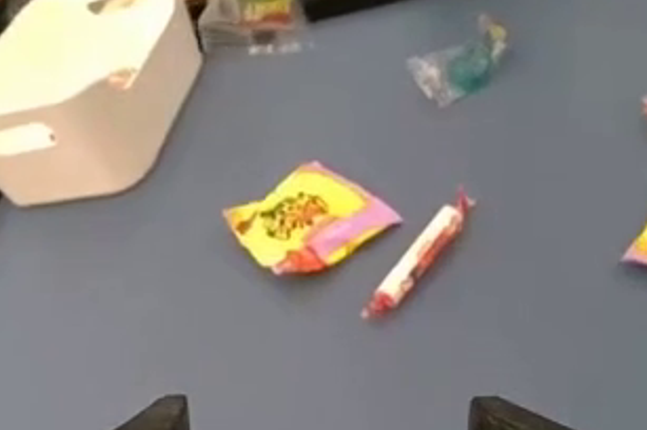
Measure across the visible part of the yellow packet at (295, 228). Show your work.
Actual size ≈ 7.2 cm
Edge pixels: (253, 254), (361, 189)
Size in the image = √((361 - 253)² + (254 - 189)²) = 126 px
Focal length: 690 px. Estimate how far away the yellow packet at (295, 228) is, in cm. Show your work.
Depth = focal length · actual size / size in the image = 690 · 7.2 / 126 = 39.4 cm
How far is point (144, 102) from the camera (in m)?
0.472
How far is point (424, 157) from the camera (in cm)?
39.2
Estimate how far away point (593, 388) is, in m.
0.265
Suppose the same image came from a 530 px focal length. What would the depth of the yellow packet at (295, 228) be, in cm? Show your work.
Depth = focal length · actual size / size in the image = 530 · 7.2 / 126 = 30.3 cm
